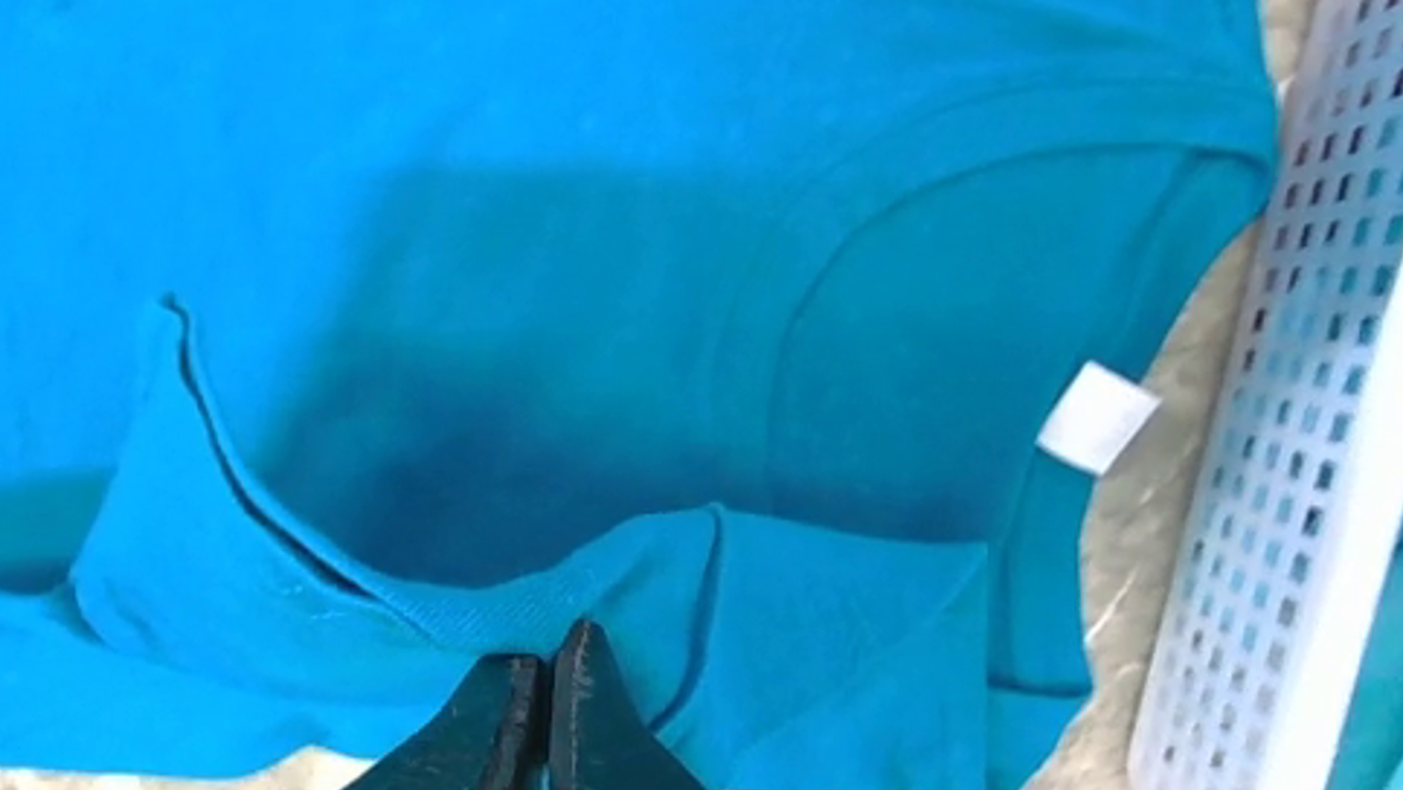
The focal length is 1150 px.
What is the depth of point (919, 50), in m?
0.287
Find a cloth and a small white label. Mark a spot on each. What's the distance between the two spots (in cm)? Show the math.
Cloth: at (643, 207), depth ≈ 28.9 cm
Small white label: at (1102, 410), depth ≈ 30.4 cm
Gap across the image ≈ 13.3 cm
Depth gap = 30.4 - 28.9 = 1.5 cm
Distance = sqrt(gap across the image^2 + depth gap^2) = sqrt(13.3^2 + 1.5^2) = 13.4 cm
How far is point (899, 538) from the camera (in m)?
0.317
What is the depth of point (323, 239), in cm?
28.2
